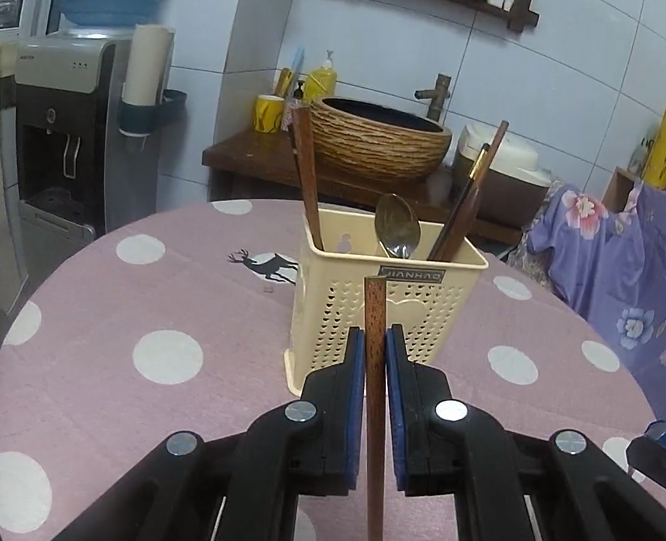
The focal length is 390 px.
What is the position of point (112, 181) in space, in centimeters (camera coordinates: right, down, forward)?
(-51.3, -19.1, 76.4)

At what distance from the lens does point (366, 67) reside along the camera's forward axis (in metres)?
1.109

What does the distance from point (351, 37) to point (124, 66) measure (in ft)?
2.411

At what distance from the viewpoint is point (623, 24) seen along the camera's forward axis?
2.745 ft

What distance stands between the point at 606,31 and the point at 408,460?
1473 mm

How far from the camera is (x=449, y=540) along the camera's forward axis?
0.754 ft

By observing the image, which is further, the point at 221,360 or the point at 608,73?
the point at 608,73

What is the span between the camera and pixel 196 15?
0.744m

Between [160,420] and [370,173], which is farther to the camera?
[370,173]

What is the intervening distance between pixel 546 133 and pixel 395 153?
2.235 feet

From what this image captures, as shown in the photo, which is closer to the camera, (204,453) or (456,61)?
(204,453)

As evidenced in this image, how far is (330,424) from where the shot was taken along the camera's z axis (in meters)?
0.077

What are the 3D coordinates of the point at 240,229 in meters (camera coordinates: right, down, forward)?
(-0.141, -0.060, 0.569)

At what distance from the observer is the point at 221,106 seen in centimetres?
87.6

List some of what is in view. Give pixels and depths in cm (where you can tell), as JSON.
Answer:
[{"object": "woven basin", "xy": [381, 138], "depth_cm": 80.7}, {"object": "metal spoon", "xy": [399, 226], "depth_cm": 30.8}, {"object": "round pink polka-dot table", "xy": [136, 320], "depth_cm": 36.4}, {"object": "water dispenser", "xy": [67, 133]}, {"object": "cream perforated utensil holder", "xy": [424, 322], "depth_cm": 31.1}]

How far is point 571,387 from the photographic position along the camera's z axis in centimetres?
39.6

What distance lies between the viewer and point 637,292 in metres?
0.844

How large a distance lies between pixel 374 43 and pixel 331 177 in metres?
0.564
